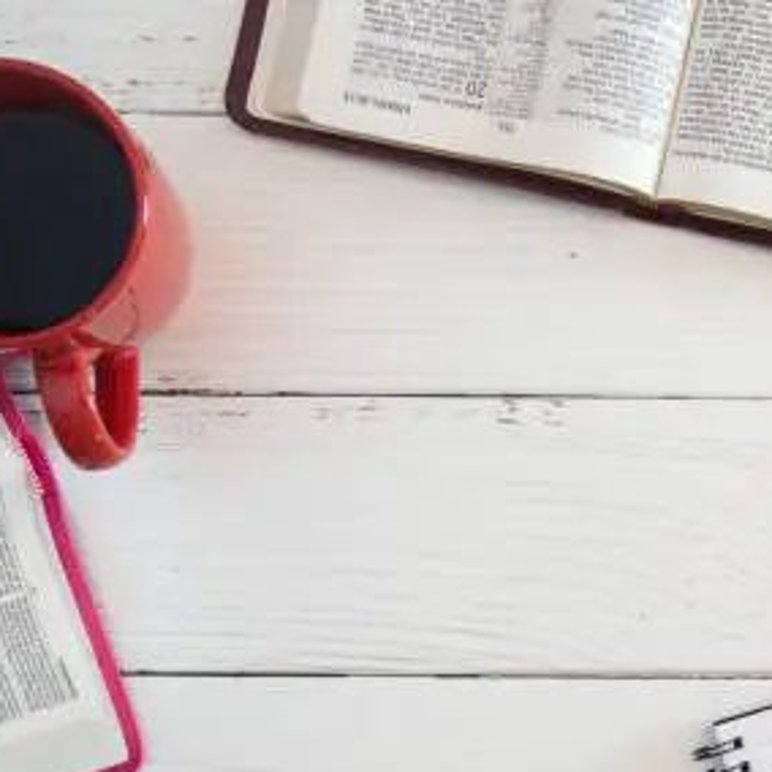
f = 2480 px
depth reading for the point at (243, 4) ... 0.843 metres.
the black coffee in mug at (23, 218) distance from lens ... 0.782 metres.
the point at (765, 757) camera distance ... 0.833 metres.
